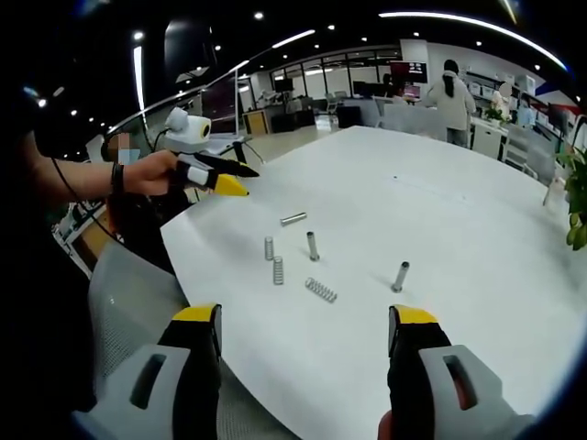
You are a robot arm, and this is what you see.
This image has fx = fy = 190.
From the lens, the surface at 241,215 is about 18.7 in away.
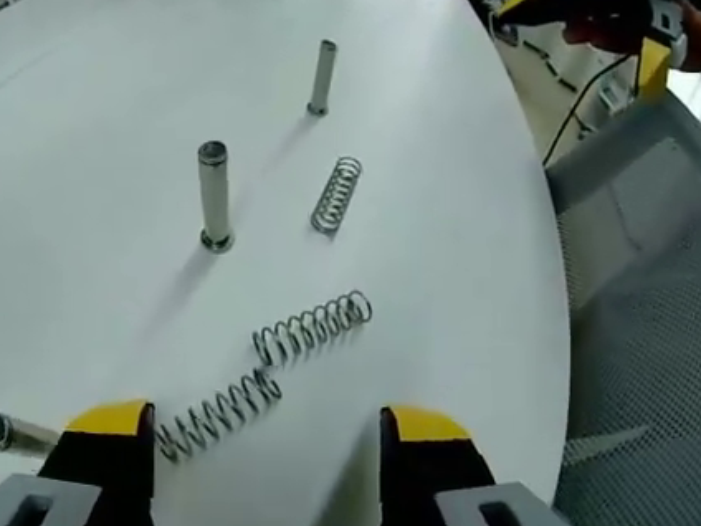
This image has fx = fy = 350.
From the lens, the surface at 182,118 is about 8.3 in away.
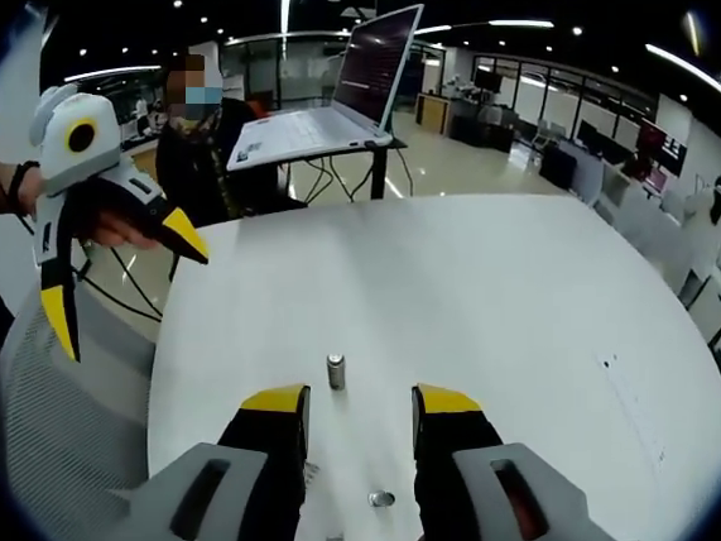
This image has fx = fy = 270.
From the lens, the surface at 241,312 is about 12.1 in away.
